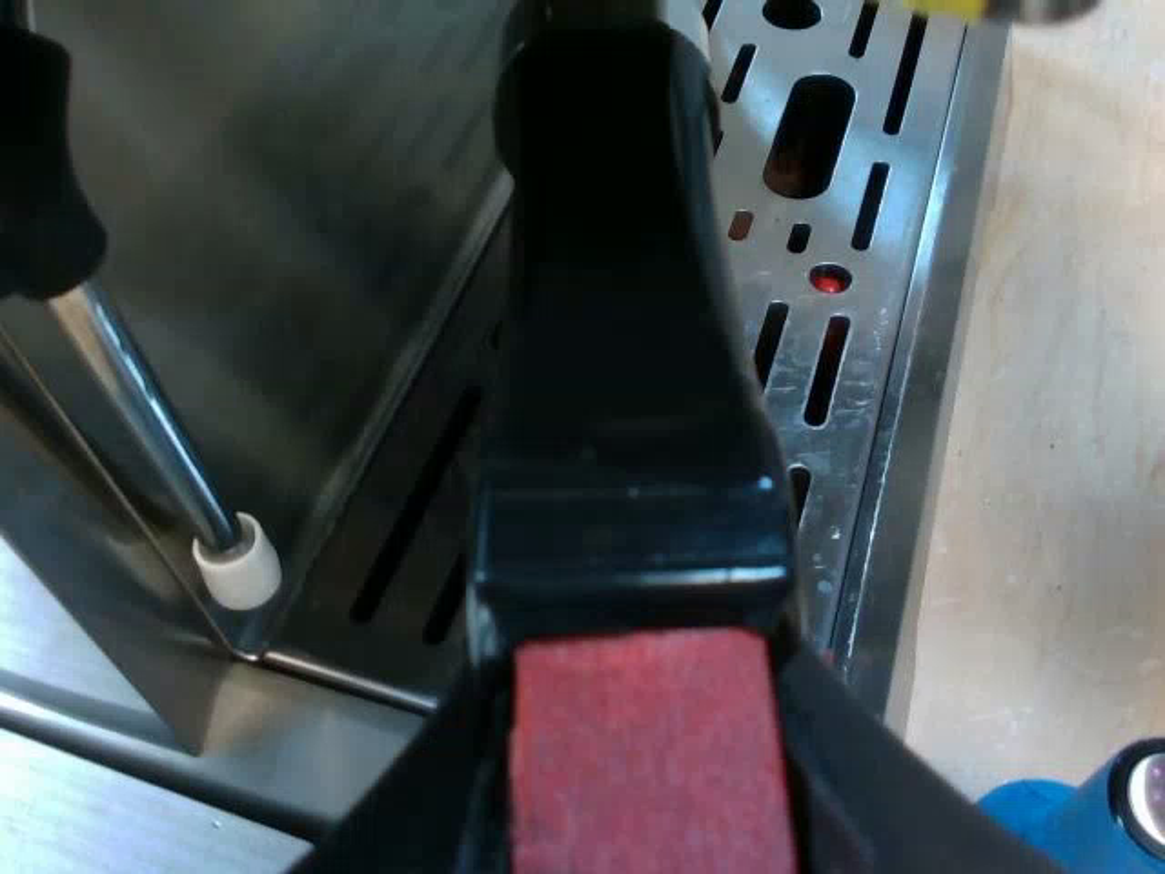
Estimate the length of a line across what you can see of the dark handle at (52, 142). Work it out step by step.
Real span ≈ 2.8 cm
Opposite edges: (52, 42), (52, 295)
Span in the image = 295 - 42 = 253 px
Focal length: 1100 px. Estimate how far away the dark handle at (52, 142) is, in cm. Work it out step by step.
Depth = focal length * real span / span in the image = 1100 * 2.8 / 253 = 12.2 cm
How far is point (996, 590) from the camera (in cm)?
29.4
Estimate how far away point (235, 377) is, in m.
0.198
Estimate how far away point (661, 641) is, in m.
0.085
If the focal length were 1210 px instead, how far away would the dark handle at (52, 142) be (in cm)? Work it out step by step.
Depth = focal length * real span / span in the image = 1210 * 2.8 / 253 = 13.4 cm
